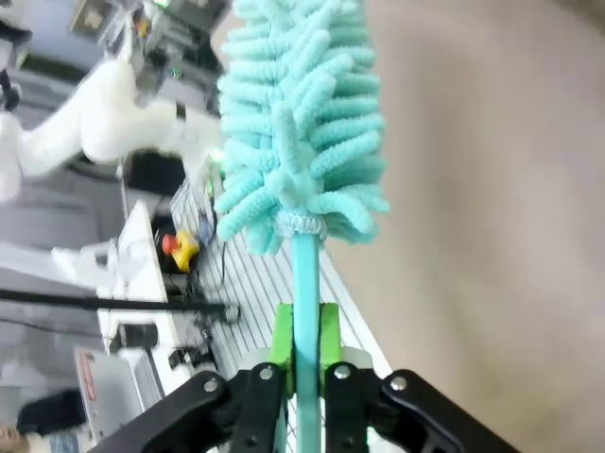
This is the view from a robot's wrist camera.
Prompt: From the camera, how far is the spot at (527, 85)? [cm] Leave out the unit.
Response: 29.1

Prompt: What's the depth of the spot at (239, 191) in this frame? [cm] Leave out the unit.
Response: 12.4

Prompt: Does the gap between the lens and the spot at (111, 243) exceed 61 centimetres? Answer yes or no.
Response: yes

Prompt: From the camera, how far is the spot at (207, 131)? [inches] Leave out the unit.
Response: 29.8

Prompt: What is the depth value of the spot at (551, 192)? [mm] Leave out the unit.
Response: 273

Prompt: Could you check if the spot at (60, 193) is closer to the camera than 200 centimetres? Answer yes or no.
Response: no

